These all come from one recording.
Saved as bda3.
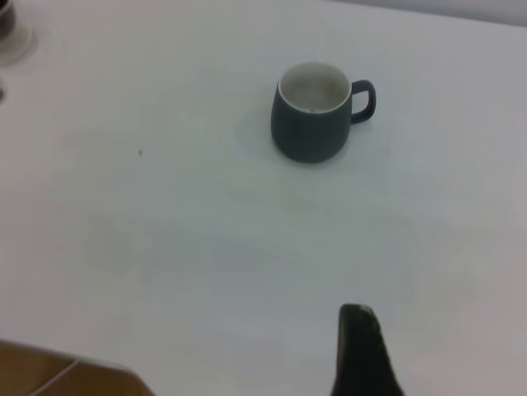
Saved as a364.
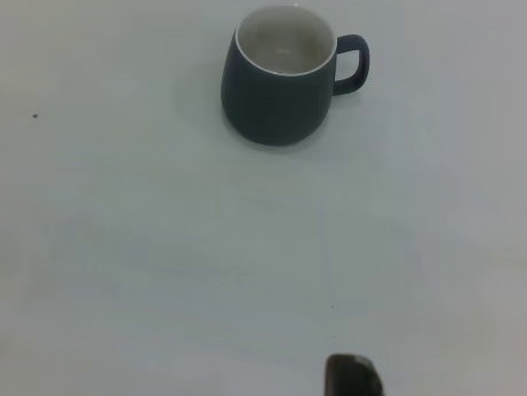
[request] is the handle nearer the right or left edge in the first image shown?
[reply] Right
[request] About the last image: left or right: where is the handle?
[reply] Right
